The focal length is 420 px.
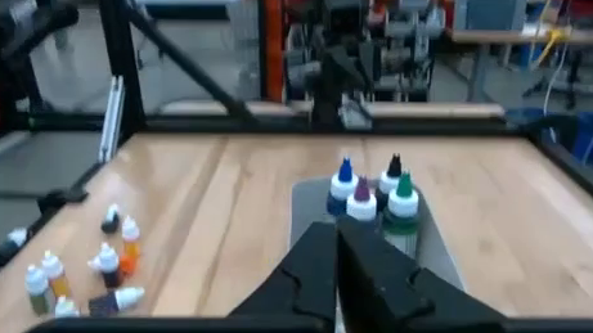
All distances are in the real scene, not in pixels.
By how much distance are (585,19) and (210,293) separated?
8.767ft

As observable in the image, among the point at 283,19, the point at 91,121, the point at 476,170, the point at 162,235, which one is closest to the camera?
the point at 162,235

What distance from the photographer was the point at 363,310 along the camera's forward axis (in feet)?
0.250

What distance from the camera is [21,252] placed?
469mm

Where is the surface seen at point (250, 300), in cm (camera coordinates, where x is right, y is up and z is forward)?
(-0.7, -2.1, 6.4)

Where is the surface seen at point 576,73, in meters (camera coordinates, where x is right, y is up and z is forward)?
(2.331, 0.770, 3.443)

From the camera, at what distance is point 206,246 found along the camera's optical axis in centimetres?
48.2

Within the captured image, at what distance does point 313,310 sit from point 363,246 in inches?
1.07

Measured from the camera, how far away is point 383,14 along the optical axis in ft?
6.935

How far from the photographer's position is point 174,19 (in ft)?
11.824

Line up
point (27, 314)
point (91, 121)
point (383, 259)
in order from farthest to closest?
1. point (91, 121)
2. point (27, 314)
3. point (383, 259)

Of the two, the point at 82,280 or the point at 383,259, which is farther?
the point at 82,280

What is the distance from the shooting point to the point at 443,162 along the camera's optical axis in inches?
26.26

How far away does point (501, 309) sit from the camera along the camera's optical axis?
0.397 meters

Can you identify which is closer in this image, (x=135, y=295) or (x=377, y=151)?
(x=135, y=295)

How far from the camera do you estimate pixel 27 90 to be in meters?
0.806

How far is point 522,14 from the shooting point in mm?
2044

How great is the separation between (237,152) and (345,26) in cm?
27.4

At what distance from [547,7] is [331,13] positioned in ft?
7.728

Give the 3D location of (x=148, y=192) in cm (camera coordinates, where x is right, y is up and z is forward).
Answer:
(-20.9, -3.6, 58.7)

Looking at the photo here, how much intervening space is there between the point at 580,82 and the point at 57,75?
169.84 inches

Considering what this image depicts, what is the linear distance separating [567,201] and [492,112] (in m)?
0.296

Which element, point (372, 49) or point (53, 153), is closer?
point (372, 49)
